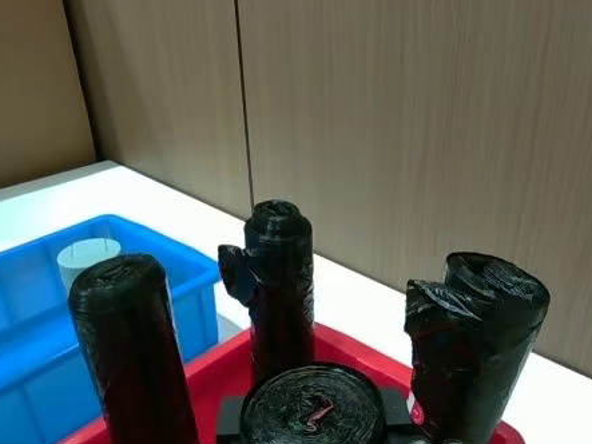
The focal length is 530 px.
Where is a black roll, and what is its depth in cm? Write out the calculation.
Location: (472, 322)
Edge pixels: (406, 324), (518, 373)
Size in the image = sqrt((518 - 406)^2 + (373 - 324)^2) = 122 px
Actual size ≈ 5.1 cm
Depth = focal length * actual size / size in the image = 530 * 5.1 / 122 = 22.2 cm
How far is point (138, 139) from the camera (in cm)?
80.7
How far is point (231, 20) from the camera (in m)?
0.559
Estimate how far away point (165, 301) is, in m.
0.238
